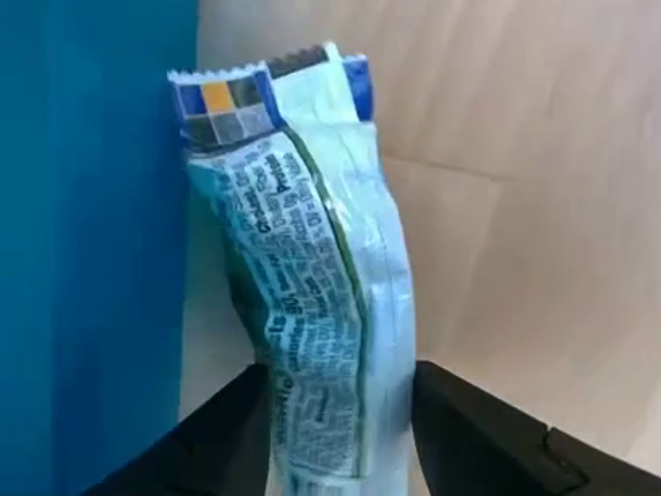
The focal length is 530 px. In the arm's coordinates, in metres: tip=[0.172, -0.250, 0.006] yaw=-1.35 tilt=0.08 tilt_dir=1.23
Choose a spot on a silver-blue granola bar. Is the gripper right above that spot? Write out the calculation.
Silver-blue granola bar: at (308, 299)
Spot straight below the gripper: (336, 379)
Offset right in the picture ≈ -0.005 m
Offset up in the picture ≈ 0.022 m
Picture right, in the arm's axes = (cos(yaw), sin(yaw)) = (cos(-1.35), sin(-1.35)) = (0.219, -0.976)
Picture up, in the arm's axes = (-sin(yaw), cos(yaw)) = (0.976, 0.219)
Move = offset right × picture right + offset up × picture up = -0.005 × (0.219, -0.976) + 0.022 × (0.976, 0.219) = (0.020, 0.010) m
New position = tip + move = (0.172, -0.250) + (0.020, 0.010) = (0.192, -0.240) m
Distance to move = √(0.020² + 0.010²) = 0.022 m
Lined up (within 0.02 m)? 0.022 ≥ 0.02, so no
